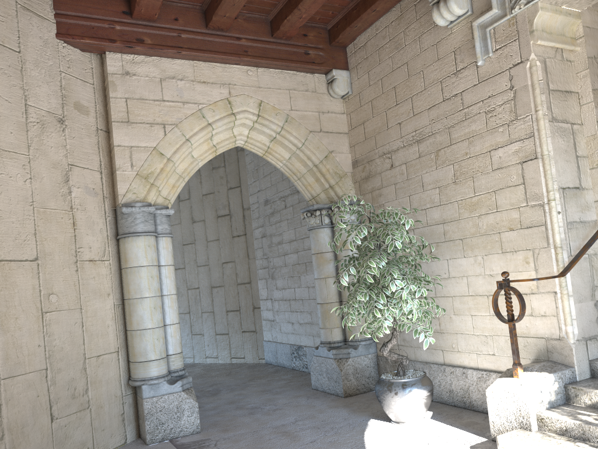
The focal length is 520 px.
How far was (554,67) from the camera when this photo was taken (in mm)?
3187

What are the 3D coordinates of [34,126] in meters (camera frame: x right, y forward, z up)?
(-1.73, 3.37, 0.80)

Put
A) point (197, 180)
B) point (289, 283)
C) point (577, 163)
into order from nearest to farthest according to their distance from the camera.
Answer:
point (577, 163), point (289, 283), point (197, 180)

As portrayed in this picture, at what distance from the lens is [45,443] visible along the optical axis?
124 inches

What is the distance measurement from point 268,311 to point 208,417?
8.30ft

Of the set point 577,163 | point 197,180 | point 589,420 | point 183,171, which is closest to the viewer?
point 589,420

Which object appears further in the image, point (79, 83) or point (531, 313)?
point (79, 83)

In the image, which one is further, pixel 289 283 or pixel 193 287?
pixel 193 287

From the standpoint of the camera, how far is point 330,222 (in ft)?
15.7

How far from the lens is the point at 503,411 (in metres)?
2.96

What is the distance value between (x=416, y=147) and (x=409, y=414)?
6.56 ft

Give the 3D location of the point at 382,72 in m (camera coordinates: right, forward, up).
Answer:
(0.71, 4.37, 1.49)

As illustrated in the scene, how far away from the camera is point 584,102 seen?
128 inches

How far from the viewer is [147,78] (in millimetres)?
4050

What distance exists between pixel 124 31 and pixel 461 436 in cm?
368

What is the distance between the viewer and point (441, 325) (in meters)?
3.95

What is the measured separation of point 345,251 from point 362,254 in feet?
3.43

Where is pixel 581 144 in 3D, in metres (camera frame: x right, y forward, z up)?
(1.77, 3.23, 0.65)

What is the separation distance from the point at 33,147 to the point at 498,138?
3.02 m

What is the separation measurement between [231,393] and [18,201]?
9.40 ft

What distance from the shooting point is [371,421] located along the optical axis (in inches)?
146

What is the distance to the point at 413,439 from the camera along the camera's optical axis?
3.21 meters

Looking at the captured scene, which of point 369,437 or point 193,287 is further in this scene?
point 193,287
